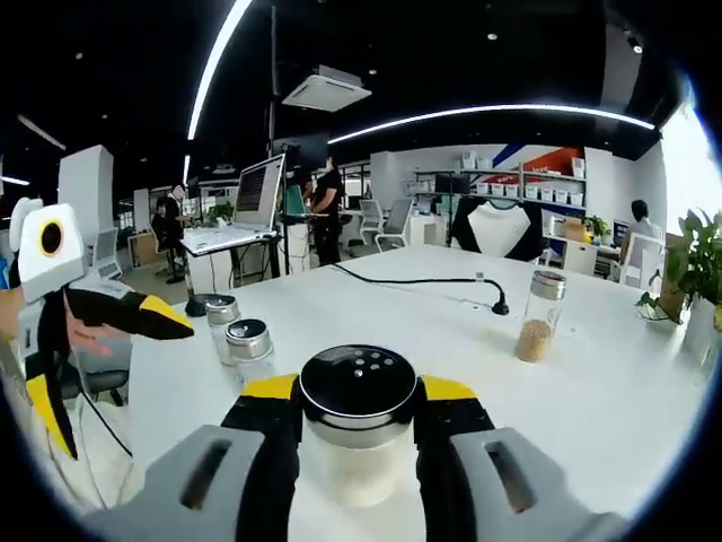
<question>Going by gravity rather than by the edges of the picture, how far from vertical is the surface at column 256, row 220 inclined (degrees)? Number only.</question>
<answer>14</answer>
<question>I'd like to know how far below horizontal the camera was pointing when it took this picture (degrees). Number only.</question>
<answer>16</answer>
